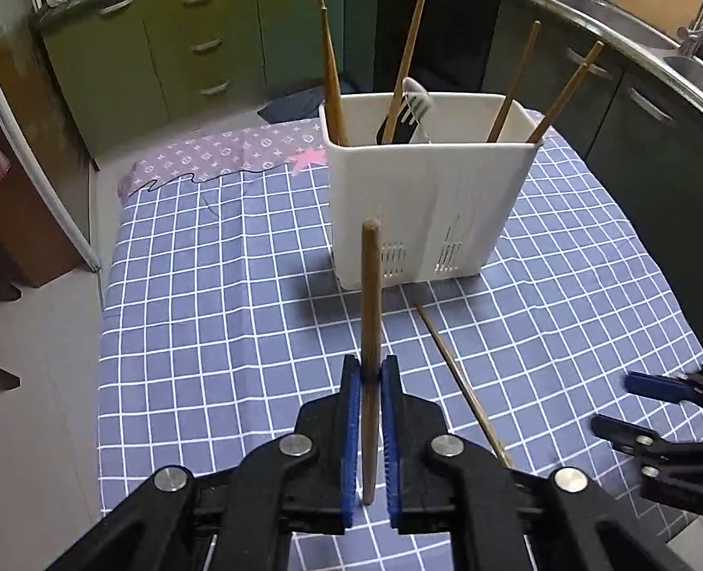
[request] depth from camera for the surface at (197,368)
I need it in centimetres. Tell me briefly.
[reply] Looking through the camera, the surface at (197,368) is about 30.7 cm away.
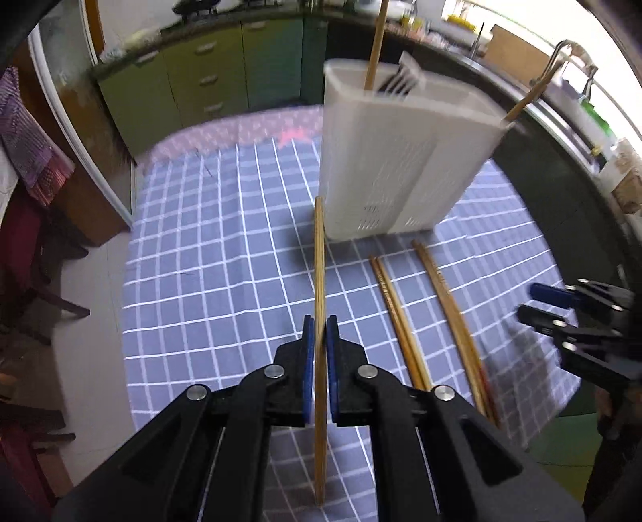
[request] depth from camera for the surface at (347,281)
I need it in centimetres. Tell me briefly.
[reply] Looking through the camera, the surface at (347,281) is about 23.2 cm away.
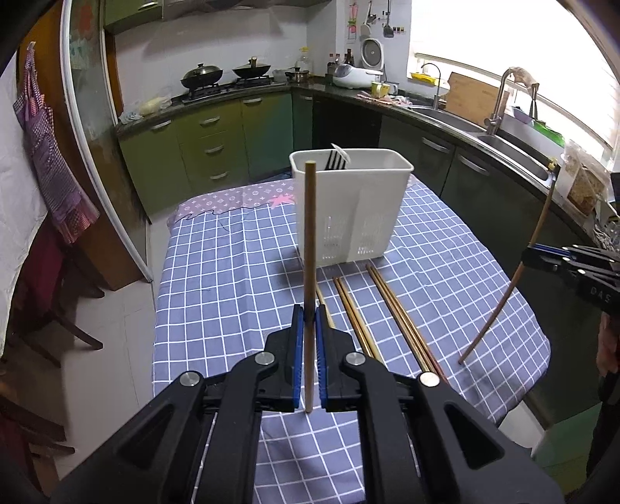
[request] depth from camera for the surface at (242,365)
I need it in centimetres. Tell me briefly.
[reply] Looking through the camera, the surface at (242,365) is about 7.5 cm away.
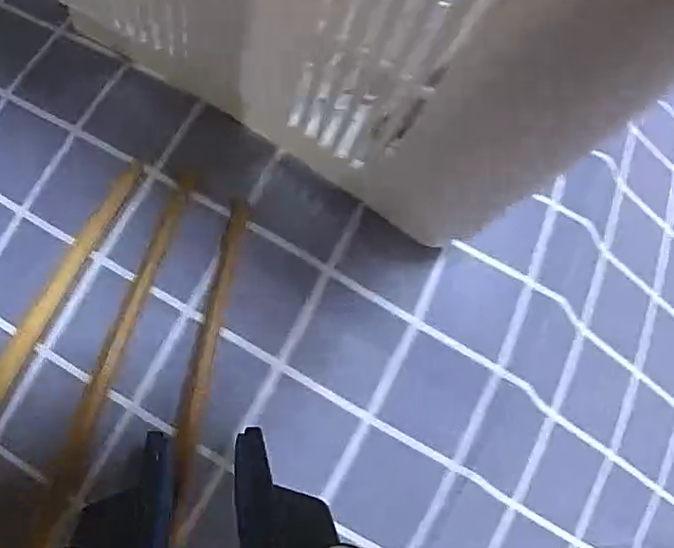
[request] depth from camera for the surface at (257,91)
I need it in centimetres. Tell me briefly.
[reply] Looking through the camera, the surface at (257,91) is about 13.3 cm away.
